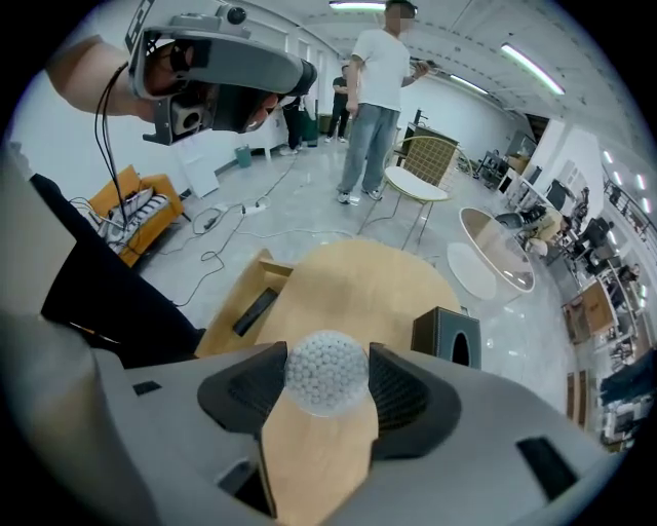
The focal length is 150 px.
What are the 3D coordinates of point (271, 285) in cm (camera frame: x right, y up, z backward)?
(-19.4, -6.3, -52.1)

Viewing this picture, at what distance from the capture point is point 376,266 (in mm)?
437

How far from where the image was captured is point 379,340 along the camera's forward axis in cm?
32.1

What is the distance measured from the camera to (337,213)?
131.6cm

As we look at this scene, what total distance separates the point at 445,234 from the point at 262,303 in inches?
64.29

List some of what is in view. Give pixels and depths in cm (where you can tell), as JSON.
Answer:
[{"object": "white ball", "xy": [325, 375]}, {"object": "drawer", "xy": [225, 310], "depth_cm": 40.3}, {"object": "wooden tabletop", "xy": [359, 283], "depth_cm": 40.5}, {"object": "black tissue box", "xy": [448, 337], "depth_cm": 23.3}]

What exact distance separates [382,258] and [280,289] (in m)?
0.345

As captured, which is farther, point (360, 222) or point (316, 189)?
point (316, 189)

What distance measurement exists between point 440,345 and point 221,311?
0.538m

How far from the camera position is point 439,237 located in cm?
123.7

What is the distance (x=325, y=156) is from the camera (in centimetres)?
220.7

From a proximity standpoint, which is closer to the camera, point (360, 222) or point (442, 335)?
point (442, 335)

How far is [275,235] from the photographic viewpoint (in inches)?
44.37

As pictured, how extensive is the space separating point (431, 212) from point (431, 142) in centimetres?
74.2

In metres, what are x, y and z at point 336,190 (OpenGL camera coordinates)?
(0.098, 0.820, -1.553)

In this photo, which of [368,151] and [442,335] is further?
[368,151]

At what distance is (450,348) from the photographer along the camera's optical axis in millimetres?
221

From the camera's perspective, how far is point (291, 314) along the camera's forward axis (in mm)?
348
